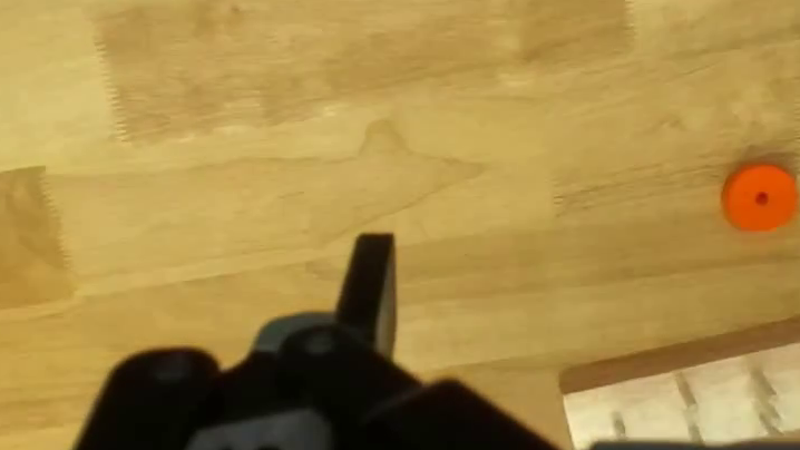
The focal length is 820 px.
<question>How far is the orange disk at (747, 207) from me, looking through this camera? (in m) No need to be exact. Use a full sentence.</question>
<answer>The depth of the orange disk at (747, 207) is 0.43 m.</answer>
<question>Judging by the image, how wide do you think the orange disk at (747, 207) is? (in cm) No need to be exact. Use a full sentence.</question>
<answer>The orange disk at (747, 207) is approximately 4 cm in width.</answer>
